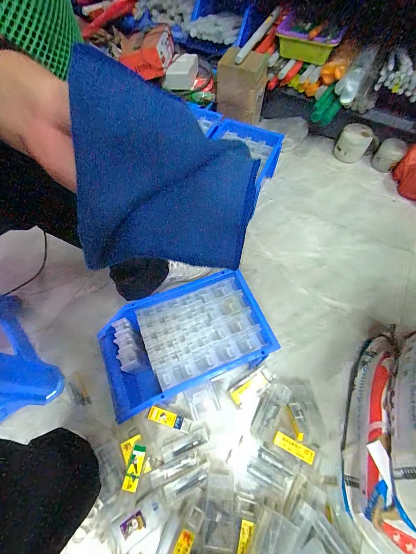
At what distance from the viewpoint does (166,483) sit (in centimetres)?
51.4

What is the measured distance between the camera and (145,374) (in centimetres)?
56.7

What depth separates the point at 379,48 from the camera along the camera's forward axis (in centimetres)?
71.0

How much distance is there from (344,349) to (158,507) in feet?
1.695

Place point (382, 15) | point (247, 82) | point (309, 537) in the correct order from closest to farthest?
point (309, 537)
point (382, 15)
point (247, 82)

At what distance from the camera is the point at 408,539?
0.405 m

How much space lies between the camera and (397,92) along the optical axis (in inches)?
28.46

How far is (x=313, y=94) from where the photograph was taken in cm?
87.2

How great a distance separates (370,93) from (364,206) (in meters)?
0.316

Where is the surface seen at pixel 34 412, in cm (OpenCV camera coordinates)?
(-36.9, 28.7, 56.4)

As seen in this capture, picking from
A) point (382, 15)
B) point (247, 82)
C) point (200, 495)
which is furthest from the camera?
point (247, 82)

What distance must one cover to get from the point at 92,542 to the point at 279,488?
0.342 metres

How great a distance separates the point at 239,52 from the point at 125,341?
0.798 metres

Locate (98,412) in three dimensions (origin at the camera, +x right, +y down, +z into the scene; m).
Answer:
(-0.236, 0.293, 0.573)

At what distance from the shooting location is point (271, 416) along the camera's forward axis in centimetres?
55.0

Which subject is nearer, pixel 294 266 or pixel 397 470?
pixel 397 470

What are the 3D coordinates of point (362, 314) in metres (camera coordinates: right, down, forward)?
(0.398, 0.096, 0.685)

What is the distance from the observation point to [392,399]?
0.484 metres

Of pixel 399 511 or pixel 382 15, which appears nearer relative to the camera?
pixel 399 511

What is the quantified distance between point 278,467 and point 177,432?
0.215 metres

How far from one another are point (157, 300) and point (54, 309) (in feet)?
1.114

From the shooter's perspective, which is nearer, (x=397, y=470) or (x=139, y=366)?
(x=397, y=470)

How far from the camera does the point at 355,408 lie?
1.811 ft
